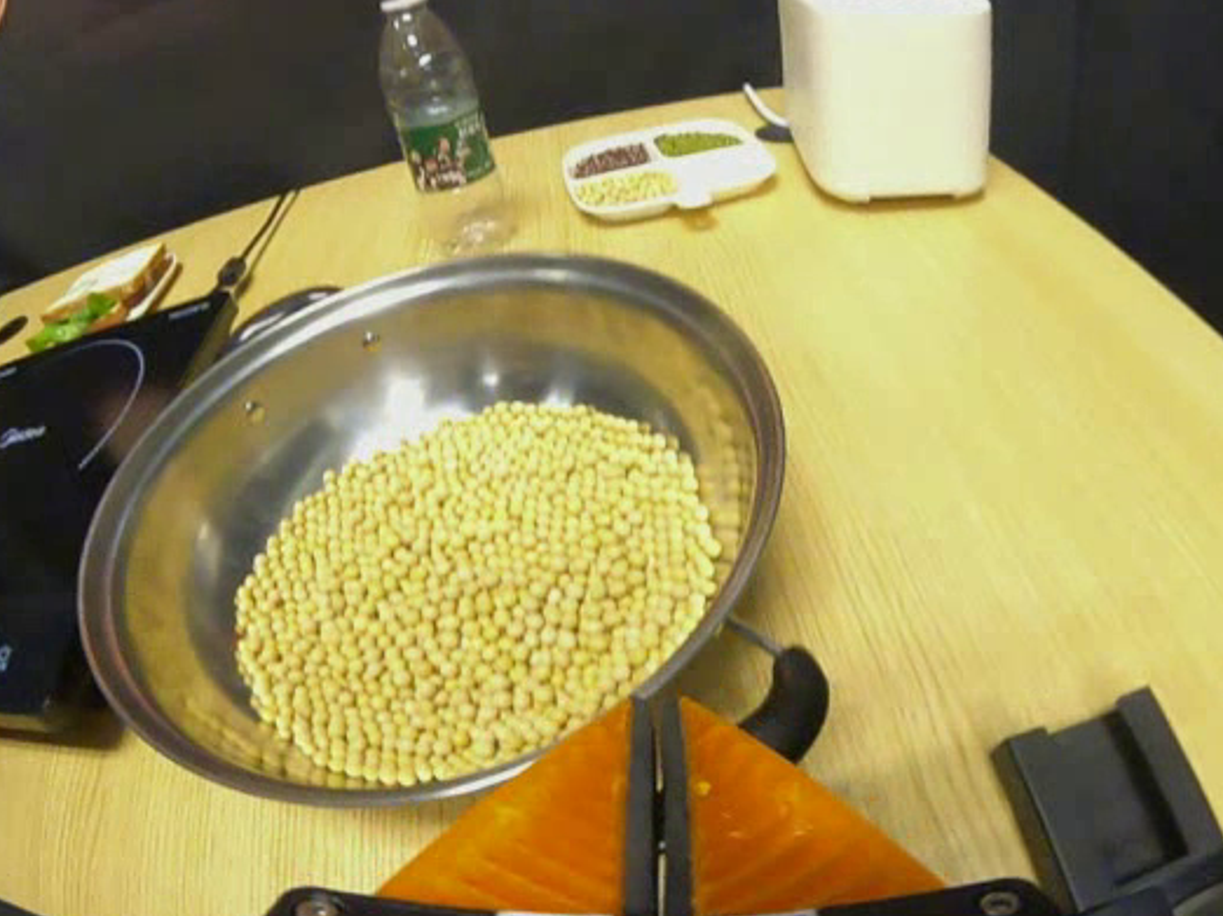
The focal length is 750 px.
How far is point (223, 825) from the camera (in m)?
0.192
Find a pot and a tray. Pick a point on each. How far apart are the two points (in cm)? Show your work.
Pot: pixel (429, 523), depth: about 28.2 cm
Tray: pixel (666, 165), depth: about 54.8 cm
Offset in the image plane: about 27.2 cm
Depth offset = 54.8 - 28.2 = 26.6 cm
Distance = sqrt(offset in the image plane^2 + depth offset^2) = sqrt(27.2^2 + 26.6^2) = 38.0 cm
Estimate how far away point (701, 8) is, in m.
0.730
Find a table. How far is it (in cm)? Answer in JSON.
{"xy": [1090, 465], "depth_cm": 27.6}
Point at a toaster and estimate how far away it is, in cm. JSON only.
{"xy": [884, 80], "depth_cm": 40.9}
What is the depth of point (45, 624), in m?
0.230
